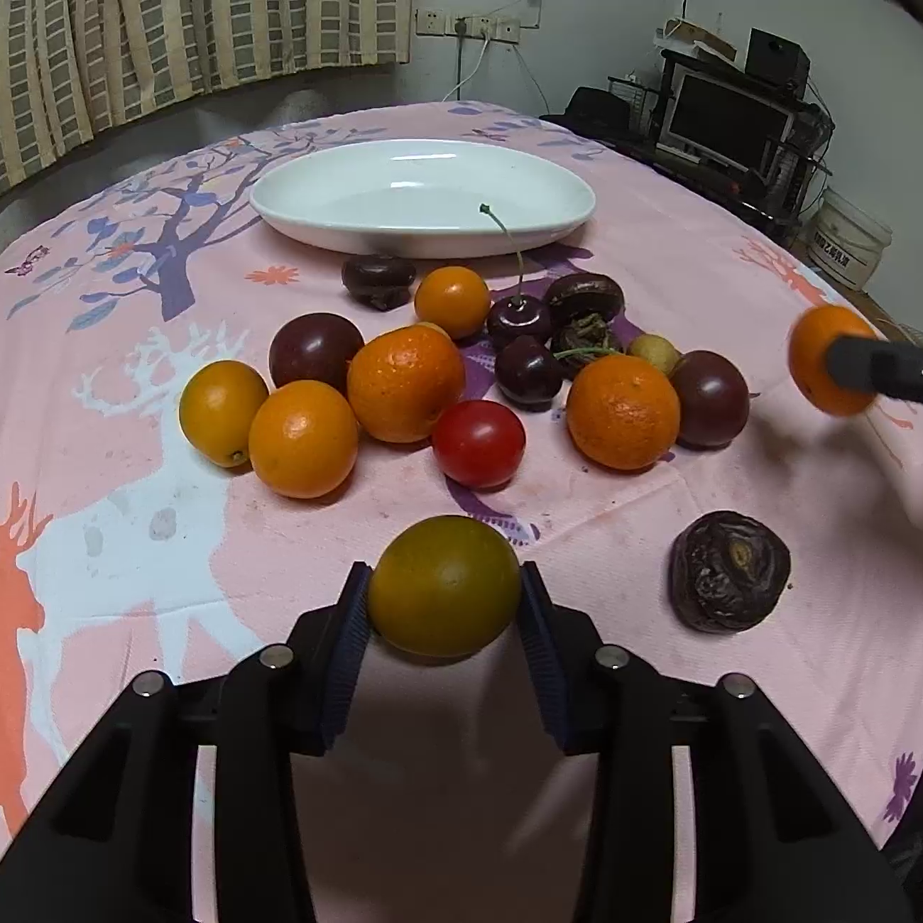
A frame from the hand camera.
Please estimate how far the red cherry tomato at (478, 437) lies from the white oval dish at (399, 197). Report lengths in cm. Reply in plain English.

That's roughly 26.7 centimeters.

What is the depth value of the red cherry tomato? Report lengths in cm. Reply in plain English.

About 14.0 centimeters.

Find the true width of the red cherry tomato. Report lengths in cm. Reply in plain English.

The red cherry tomato: about 3.0 centimeters.

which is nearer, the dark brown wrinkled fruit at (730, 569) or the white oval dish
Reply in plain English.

The dark brown wrinkled fruit is closer.

